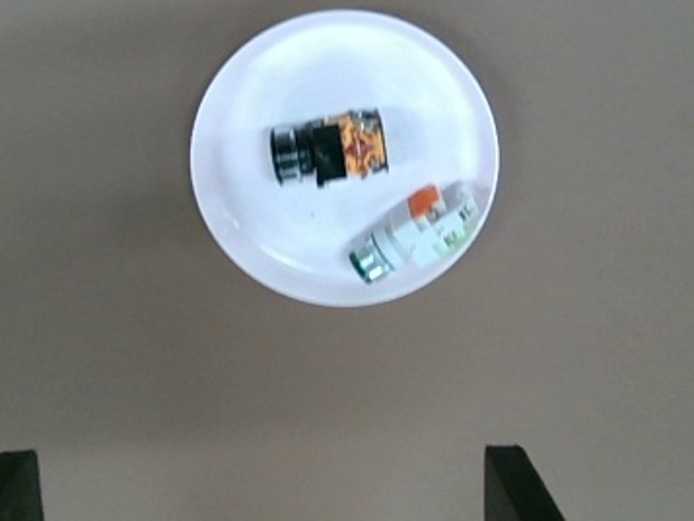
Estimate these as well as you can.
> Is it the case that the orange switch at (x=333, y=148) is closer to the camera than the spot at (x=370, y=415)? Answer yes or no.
yes
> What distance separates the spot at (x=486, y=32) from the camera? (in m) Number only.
0.435
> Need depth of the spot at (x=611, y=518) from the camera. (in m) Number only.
0.583
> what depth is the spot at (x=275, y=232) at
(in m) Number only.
0.481
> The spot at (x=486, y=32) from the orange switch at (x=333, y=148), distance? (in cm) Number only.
11.4
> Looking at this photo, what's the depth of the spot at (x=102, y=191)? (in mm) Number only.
474
